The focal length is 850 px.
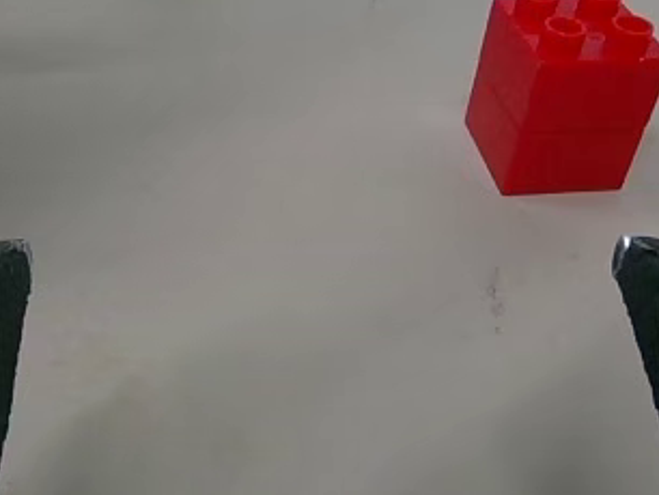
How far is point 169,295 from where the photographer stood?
15.9cm

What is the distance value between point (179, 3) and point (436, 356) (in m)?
0.14

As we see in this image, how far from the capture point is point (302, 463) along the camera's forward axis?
13.5 centimetres

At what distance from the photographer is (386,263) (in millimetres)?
172

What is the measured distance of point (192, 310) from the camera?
15.7cm

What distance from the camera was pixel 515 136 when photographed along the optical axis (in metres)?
0.18

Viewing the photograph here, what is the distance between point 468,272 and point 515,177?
0.03 metres

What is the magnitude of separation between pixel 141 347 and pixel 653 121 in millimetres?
142

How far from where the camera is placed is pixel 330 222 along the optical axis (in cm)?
18.0

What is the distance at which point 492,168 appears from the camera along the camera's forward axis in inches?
7.76

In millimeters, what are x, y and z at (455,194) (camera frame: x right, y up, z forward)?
(27, 12, 191)

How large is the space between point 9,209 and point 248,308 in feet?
0.19

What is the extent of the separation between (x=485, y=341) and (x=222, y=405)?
0.05 meters

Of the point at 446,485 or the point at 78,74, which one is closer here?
the point at 446,485

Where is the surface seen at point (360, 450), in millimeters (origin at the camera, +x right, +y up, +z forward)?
(5, -32, 137)

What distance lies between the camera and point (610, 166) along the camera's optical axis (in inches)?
7.61

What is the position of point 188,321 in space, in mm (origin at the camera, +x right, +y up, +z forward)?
(-26, -13, 155)

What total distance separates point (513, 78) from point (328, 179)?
45 mm

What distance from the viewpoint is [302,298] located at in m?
0.16
